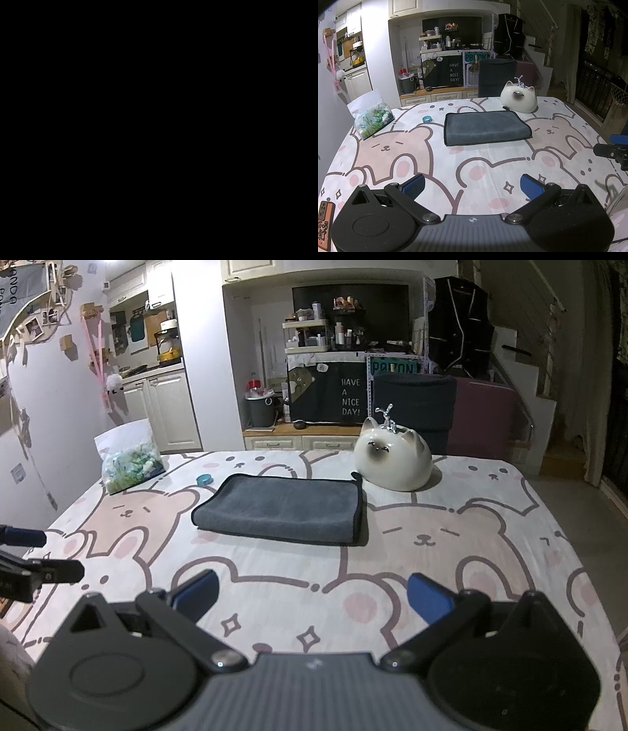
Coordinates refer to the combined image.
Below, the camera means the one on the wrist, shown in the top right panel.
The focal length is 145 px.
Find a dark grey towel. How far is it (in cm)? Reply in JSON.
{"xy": [485, 127], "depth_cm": 50.0}
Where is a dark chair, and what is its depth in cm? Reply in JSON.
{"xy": [497, 77], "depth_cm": 123.1}
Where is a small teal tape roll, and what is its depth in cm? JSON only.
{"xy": [427, 119], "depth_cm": 55.1}
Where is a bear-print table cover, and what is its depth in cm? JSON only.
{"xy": [473, 168], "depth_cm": 38.4}
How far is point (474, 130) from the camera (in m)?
0.486
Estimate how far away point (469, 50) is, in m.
1.761
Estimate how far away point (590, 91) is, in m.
2.043
